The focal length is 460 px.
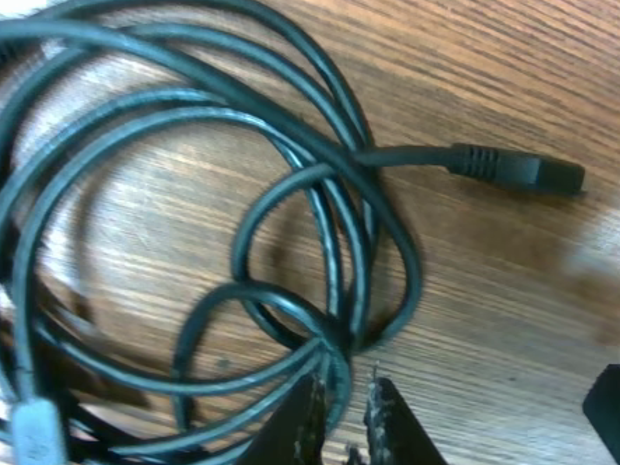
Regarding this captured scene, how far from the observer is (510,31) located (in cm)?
14.2

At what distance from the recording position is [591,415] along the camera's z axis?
0.410 feet

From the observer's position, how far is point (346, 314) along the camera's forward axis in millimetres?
150

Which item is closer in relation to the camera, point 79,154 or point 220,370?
point 79,154

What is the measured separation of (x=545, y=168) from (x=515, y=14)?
5.0 centimetres

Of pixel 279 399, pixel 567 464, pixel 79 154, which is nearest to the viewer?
pixel 79 154

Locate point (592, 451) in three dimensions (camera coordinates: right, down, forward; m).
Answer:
(0.118, 0.092, 0.177)

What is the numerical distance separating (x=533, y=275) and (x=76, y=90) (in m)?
0.162

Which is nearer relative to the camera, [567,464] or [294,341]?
[294,341]

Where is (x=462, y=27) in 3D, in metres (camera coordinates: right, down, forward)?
(0.048, -0.065, 0.141)

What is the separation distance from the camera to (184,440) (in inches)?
5.91

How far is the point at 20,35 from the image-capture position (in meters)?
0.124

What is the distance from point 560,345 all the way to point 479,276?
0.150ft

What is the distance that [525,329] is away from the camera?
164 millimetres

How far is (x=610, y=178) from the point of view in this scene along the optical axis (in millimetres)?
154

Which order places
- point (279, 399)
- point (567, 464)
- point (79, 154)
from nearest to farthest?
point (79, 154)
point (279, 399)
point (567, 464)

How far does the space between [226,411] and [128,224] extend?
7.3 cm

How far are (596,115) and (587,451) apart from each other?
13.6 cm

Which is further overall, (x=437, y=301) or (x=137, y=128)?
(x=437, y=301)

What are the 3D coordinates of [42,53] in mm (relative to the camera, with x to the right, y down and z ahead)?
(-76, -51, 136)

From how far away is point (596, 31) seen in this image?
0.471 feet

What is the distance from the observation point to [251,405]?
0.511 ft

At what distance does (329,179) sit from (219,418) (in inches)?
3.68
